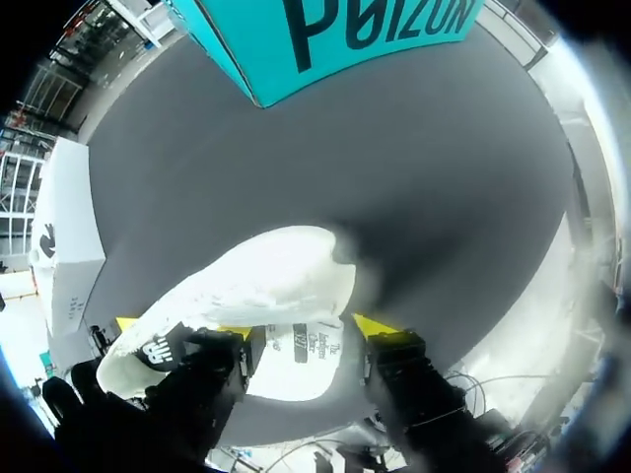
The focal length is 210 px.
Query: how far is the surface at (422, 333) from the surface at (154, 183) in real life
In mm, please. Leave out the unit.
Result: 352
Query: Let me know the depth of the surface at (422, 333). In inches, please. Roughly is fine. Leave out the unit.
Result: 7
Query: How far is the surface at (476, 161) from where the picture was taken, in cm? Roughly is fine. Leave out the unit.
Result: 17
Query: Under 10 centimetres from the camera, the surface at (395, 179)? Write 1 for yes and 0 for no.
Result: 0
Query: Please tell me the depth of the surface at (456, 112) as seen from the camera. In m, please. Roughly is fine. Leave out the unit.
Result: 0.16
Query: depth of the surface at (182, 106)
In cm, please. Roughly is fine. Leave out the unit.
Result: 19
